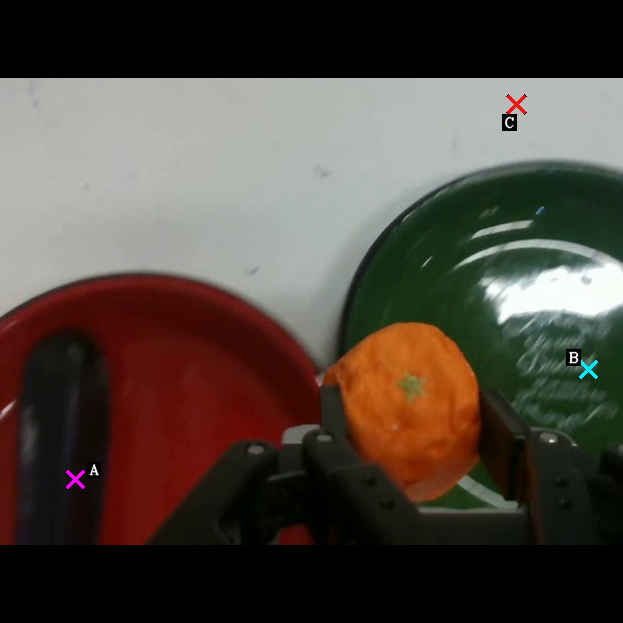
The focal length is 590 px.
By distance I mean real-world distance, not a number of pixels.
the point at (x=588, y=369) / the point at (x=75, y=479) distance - 26.6 cm
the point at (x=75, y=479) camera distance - 28.8 cm
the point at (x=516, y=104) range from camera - 37.5 cm
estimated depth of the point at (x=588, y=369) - 31.3 cm
